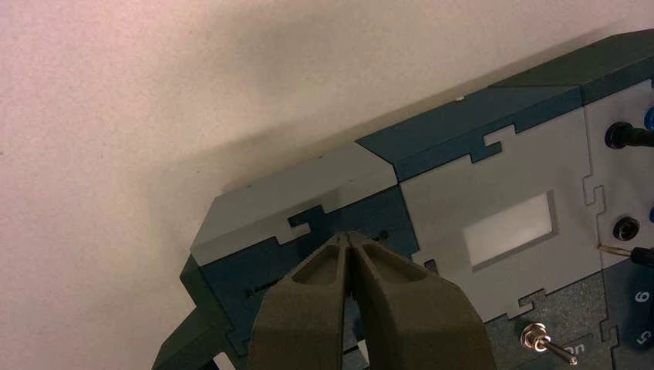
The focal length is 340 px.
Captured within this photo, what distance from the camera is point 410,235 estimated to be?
16.3 centimetres

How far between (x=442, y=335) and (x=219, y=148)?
0.187 metres

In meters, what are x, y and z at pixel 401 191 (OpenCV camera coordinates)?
(0.035, 0.002, 0.156)

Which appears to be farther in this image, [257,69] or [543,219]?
[257,69]

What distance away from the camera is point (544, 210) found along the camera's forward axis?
6.82 inches

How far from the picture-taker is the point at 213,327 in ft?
0.521

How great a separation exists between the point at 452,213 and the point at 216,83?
0.159 m

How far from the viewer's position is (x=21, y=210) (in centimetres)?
21.1

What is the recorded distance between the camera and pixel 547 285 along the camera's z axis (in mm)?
187

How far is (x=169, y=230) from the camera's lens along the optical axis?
0.229m

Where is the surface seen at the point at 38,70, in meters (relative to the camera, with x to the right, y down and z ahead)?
(-0.168, -0.068, 0.193)

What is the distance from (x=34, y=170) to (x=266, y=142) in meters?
0.145

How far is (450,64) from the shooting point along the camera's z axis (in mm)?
230

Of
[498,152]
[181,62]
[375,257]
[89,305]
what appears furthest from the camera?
[89,305]

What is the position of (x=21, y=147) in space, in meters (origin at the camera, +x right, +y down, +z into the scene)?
(-0.186, -0.024, 0.202)

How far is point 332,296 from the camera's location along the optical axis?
0.082 m

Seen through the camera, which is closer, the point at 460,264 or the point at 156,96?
the point at 460,264

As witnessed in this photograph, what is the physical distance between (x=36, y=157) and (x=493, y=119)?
26.3cm

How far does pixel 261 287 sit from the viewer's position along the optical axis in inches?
6.17

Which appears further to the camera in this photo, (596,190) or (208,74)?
(208,74)

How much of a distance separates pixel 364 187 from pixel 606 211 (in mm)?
138

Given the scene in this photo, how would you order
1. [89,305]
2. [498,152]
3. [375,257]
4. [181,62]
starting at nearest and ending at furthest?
[375,257] → [498,152] → [181,62] → [89,305]

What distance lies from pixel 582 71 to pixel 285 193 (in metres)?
0.171
